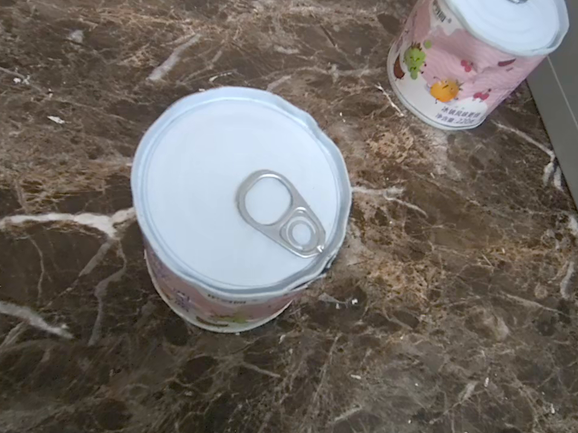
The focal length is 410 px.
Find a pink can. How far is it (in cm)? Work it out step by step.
Location: (487, 22)
Opposite edges: (416, 5), (531, 71)
Apparent span = sqrt((531 - 416)^2 + (71 - 5)^2) = 133 px
Real span: about 6.8 cm
Depth = focal length * real span / apparent span = 410 * 6.8 / 133 = 21.0 cm
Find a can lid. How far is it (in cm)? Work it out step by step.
Location: (241, 190)
Opposite edges: (132, 191), (350, 191)
Apparent span = 350 - 132 = 218 px
Real span: about 7.4 cm
Depth = focal length * real span / apparent span = 410 * 7.4 / 218 = 13.9 cm
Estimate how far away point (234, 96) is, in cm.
14.9
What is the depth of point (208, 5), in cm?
24.5
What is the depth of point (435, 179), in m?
0.236
